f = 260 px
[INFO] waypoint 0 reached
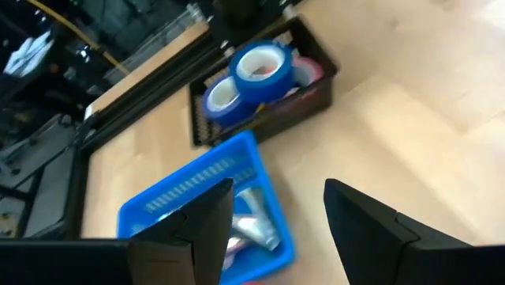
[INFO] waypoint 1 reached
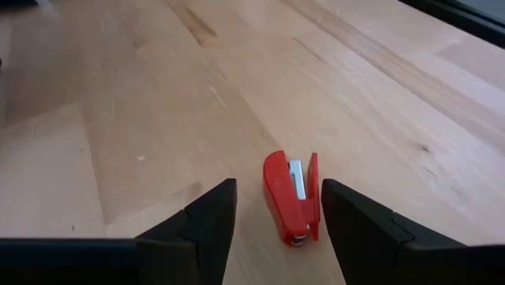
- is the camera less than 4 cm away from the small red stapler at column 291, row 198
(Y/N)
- N
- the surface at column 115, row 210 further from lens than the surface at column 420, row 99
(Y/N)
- N
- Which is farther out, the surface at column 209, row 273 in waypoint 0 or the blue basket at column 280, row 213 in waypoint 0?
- the blue basket at column 280, row 213 in waypoint 0
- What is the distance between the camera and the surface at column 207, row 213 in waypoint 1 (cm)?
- 7.1 cm
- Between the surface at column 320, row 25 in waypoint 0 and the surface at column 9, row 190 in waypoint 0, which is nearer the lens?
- the surface at column 320, row 25 in waypoint 0
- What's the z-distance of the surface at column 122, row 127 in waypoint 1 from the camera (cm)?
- 15.6 cm
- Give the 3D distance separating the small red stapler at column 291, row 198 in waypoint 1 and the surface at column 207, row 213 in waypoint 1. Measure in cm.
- 4.7 cm
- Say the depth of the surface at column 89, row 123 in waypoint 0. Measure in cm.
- 47.6 cm
